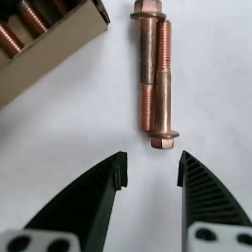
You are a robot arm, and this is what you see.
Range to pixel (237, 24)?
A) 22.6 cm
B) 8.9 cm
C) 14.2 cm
C
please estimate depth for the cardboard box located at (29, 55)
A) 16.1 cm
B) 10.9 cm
B
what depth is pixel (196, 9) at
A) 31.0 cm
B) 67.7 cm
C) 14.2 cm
C
